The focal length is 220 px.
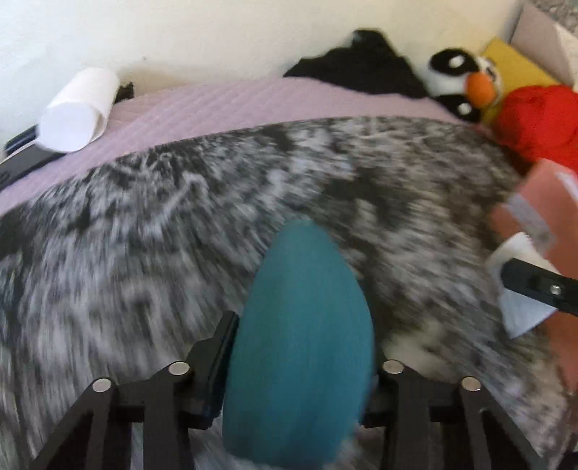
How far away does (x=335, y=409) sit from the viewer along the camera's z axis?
0.056 metres

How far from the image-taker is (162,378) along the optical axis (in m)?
0.062

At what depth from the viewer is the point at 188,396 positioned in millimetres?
61

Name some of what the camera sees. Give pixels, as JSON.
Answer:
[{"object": "teal glasses case", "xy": [303, 282]}, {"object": "salmon box", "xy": [542, 203]}, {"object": "dark phone", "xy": [22, 163]}, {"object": "pink quilt", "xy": [235, 109]}, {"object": "plush penguin", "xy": [466, 87]}, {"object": "white paper roll", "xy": [78, 112]}]

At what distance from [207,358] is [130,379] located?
118 mm

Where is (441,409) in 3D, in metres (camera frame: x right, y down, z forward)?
(0.049, 0.052, 0.046)

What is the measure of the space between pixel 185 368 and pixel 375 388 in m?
0.067

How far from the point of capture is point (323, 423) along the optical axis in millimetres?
53

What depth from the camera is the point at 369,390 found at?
6.3cm

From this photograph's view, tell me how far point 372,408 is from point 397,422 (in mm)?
13

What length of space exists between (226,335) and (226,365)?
13 millimetres

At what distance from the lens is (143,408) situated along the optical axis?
0.161ft

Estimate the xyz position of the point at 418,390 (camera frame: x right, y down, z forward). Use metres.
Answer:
(0.044, 0.048, 0.055)

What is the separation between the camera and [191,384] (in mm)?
65

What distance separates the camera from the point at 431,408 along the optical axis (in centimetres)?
4.7
